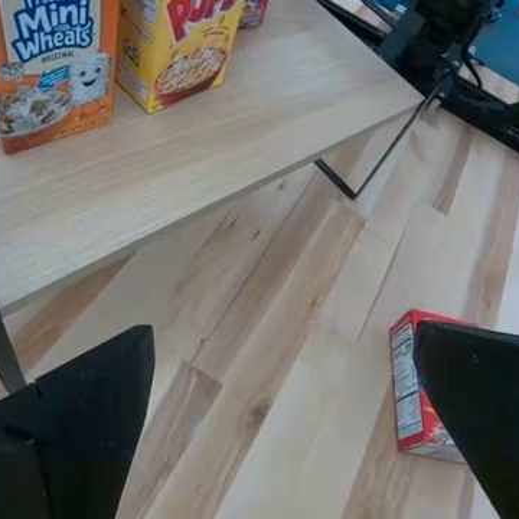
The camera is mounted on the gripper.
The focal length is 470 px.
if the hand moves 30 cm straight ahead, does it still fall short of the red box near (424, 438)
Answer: No.
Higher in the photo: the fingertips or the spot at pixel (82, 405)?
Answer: The fingertips.
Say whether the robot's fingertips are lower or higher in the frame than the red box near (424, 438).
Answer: Higher.
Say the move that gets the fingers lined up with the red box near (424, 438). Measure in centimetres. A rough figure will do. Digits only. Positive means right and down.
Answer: (14, 21)
